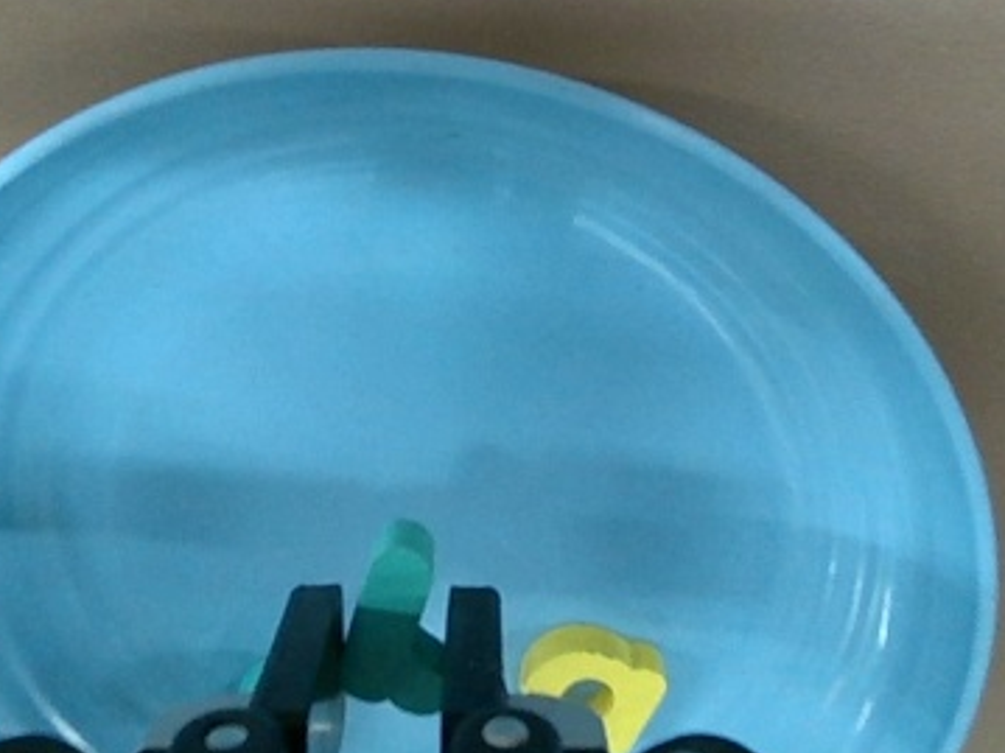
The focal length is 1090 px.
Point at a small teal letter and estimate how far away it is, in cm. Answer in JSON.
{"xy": [390, 620], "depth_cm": 14.7}
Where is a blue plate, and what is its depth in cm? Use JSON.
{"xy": [396, 284], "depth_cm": 18.6}
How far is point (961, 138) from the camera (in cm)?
17.3
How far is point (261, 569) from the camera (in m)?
0.209
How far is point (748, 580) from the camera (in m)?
0.199
